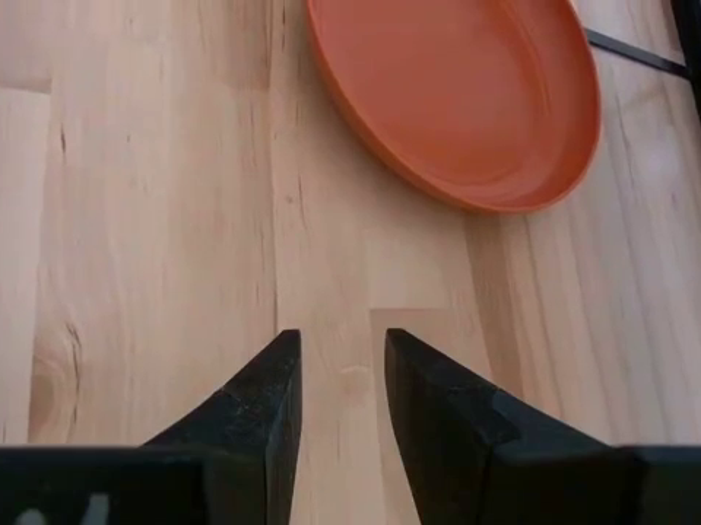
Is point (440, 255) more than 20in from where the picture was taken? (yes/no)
no
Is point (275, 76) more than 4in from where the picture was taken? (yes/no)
yes
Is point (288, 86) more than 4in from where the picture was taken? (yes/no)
yes
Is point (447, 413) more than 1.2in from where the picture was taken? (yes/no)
yes
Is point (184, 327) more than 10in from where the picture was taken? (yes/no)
no
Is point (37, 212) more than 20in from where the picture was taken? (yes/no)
no
